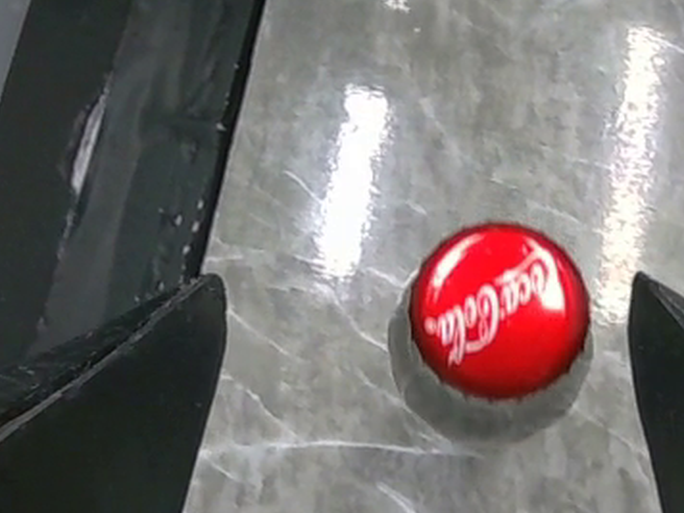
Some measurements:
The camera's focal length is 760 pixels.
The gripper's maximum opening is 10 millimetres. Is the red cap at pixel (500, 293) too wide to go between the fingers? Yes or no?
yes
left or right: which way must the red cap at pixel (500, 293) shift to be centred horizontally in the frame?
left
